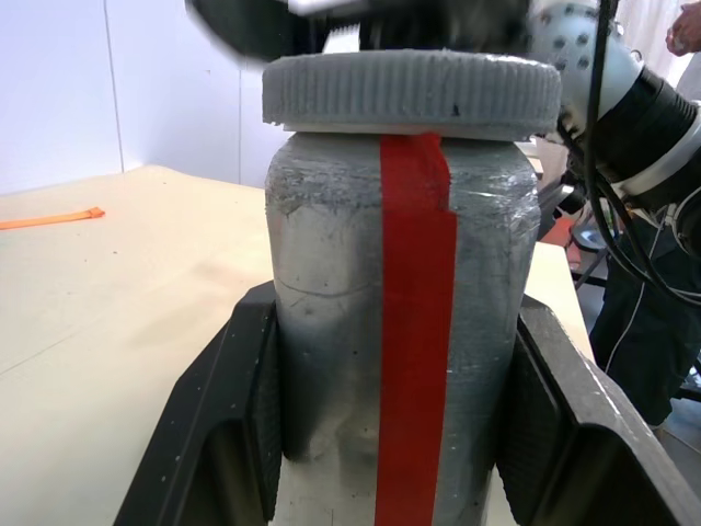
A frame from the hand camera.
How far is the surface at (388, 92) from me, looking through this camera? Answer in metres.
about 0.059 metres
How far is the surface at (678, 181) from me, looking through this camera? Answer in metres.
about 0.243 metres
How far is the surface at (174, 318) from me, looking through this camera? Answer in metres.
about 0.366 metres
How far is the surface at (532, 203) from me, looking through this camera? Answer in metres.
about 0.065 metres
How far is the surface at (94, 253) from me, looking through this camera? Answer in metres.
about 0.468 metres
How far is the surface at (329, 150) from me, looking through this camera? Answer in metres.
about 0.064 metres
